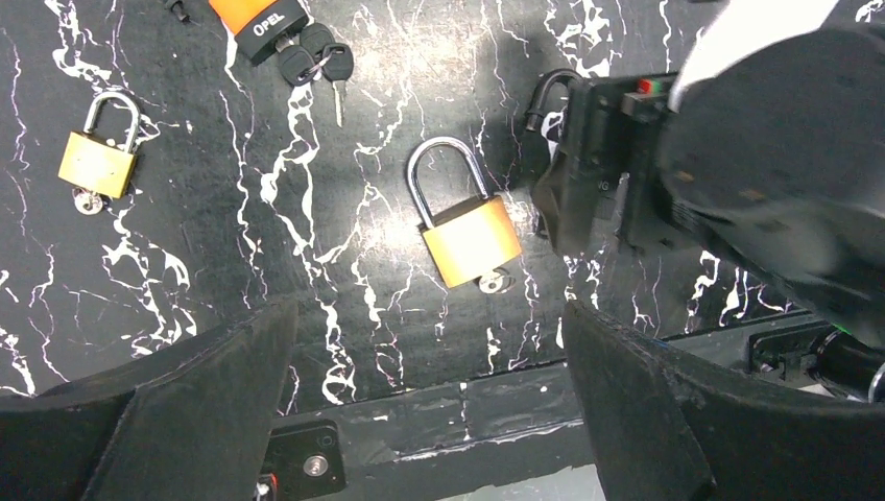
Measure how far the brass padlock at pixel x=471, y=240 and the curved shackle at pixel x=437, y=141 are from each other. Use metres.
They're about 0.077m apart.
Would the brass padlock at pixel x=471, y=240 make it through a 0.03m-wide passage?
Nope.
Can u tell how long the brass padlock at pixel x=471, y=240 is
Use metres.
Around 0.109m long.
